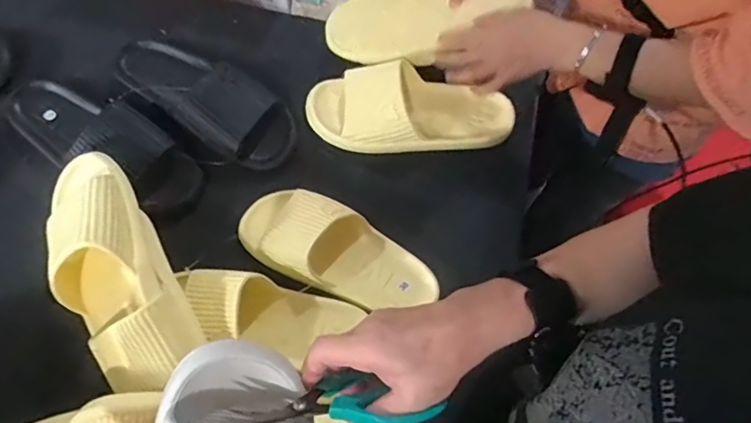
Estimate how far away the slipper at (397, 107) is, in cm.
67.2
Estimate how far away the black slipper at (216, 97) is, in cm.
67.6
